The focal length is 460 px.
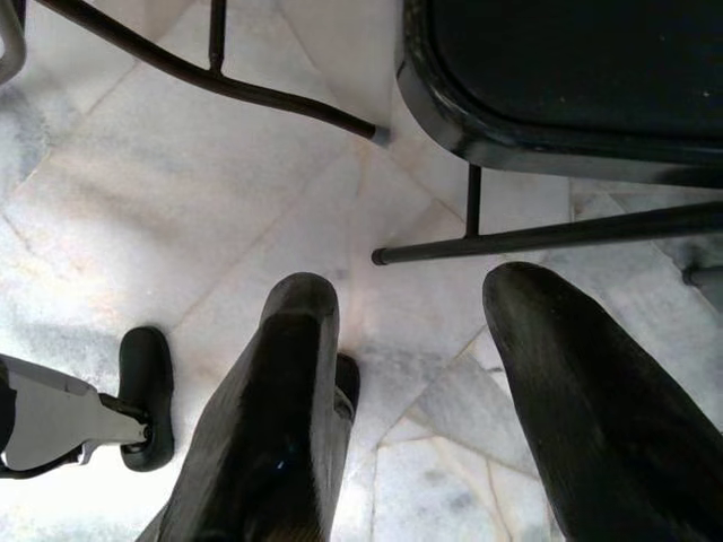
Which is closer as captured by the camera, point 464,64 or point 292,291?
point 292,291

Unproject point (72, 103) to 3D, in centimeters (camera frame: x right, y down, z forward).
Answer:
(-42.7, -24.4, 67.7)

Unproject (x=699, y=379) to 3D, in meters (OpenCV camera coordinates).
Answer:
(0.476, 0.158, 0.641)

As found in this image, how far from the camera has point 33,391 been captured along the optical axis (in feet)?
1.228

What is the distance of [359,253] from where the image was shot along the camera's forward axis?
65.3cm

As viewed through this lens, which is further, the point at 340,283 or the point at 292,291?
the point at 340,283

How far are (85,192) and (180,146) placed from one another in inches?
6.10

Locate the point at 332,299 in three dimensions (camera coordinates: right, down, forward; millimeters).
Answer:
(-6, 7, 99)

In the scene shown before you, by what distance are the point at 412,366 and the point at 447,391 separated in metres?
0.060

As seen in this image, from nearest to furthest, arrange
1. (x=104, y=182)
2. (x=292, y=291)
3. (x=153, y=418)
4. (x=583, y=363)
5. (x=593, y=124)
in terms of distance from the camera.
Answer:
(x=583, y=363)
(x=292, y=291)
(x=593, y=124)
(x=153, y=418)
(x=104, y=182)

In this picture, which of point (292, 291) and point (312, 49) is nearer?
point (292, 291)

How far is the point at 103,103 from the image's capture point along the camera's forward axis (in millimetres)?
675

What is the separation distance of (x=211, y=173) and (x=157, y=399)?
321mm

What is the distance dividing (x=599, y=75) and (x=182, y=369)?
61.5 cm

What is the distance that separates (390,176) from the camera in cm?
65.6

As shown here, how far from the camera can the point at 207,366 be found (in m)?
0.648

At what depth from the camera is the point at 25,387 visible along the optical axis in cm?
36.7

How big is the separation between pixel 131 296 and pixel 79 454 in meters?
0.264

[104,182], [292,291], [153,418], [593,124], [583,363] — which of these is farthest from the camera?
[104,182]

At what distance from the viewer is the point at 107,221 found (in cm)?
66.4

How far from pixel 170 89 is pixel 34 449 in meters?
0.506

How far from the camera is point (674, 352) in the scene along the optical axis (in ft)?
2.106

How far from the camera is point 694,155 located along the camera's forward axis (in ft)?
0.701
